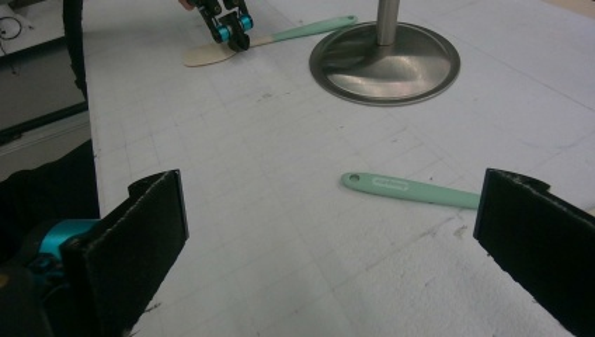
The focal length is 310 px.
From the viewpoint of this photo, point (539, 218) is 2.8 inches away.
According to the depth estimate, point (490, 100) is 10.2 inches from the camera.
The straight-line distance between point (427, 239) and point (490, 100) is 5.9 inches.
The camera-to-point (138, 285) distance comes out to 2.6 inches.
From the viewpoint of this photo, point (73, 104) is 54.0 inches away.
